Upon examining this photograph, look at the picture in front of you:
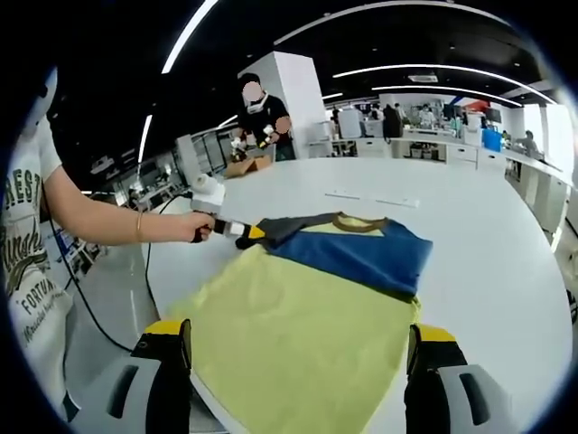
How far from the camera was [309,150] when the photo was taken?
2.816m

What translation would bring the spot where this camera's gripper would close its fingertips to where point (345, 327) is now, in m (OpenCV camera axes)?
(0.049, 0.061, 0.086)

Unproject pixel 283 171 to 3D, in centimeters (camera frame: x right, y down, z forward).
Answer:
(-8.5, -38.0, 110.6)

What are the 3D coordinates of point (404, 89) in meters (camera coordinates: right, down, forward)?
(3.463, -4.716, 4.104)

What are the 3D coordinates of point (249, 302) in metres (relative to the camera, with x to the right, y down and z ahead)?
(-0.076, 0.109, 0.286)

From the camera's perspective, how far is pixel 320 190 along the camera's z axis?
0.669m

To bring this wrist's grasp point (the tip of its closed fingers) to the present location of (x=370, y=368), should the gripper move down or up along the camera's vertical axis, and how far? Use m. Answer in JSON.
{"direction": "down", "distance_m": 0.090}

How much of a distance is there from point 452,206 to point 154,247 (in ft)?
3.278

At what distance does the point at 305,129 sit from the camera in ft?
8.756

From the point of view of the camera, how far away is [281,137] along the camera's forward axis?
1544mm

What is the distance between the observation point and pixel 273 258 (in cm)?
37.7

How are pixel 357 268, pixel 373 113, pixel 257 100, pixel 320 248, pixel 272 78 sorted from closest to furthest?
pixel 357 268 → pixel 320 248 → pixel 257 100 → pixel 272 78 → pixel 373 113

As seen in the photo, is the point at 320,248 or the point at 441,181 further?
the point at 441,181

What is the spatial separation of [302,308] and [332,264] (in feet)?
0.327

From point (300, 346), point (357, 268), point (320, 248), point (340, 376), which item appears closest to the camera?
point (340, 376)

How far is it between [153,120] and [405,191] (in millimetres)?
5146

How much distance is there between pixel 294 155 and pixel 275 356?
2865 millimetres

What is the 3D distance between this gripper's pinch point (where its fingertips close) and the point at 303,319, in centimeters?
12.7

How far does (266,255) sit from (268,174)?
2.751 ft

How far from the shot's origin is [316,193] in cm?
64.8

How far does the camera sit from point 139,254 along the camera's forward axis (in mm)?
571

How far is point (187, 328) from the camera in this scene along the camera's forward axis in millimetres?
88

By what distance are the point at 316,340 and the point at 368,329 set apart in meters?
0.066

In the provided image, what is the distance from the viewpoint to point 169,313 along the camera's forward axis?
286 mm

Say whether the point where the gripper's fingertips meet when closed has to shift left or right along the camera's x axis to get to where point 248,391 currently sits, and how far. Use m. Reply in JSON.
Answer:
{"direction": "left", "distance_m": 0.067}

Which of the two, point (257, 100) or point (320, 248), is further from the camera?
point (257, 100)

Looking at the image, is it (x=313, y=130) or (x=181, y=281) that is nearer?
(x=181, y=281)
